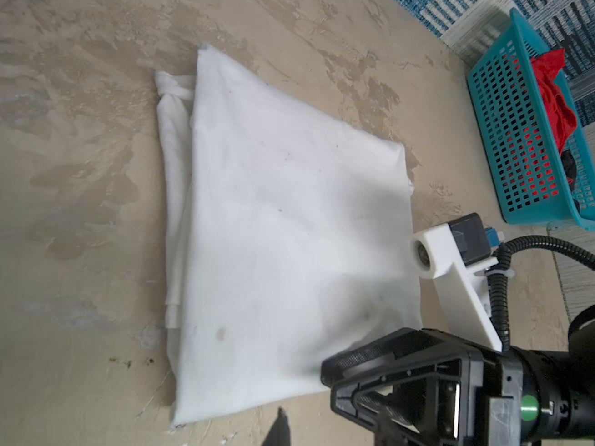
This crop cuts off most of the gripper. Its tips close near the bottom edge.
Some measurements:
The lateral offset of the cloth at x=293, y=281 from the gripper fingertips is 28 millimeters to the left.
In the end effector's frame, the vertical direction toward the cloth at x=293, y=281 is down.
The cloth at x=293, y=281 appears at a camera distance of 234 millimeters.
